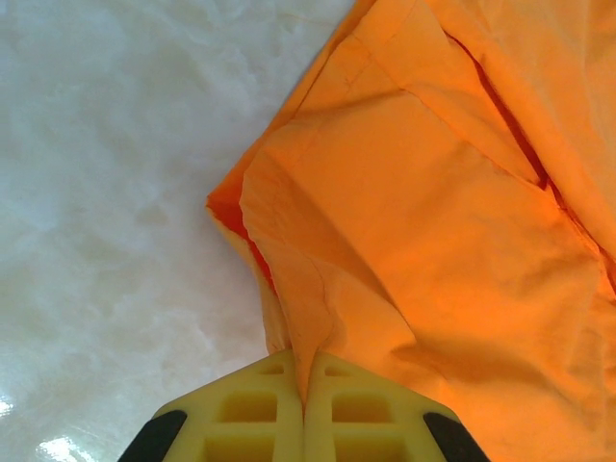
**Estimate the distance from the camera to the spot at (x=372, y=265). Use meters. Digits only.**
0.216

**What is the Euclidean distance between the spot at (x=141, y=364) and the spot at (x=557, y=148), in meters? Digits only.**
0.289

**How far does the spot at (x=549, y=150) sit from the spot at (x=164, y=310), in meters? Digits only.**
0.266

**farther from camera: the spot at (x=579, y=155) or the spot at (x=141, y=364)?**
spot at (x=579, y=155)

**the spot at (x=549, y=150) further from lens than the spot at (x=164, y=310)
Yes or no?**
yes

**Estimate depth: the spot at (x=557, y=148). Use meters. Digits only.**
0.258

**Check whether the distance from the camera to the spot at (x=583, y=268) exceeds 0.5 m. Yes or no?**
no

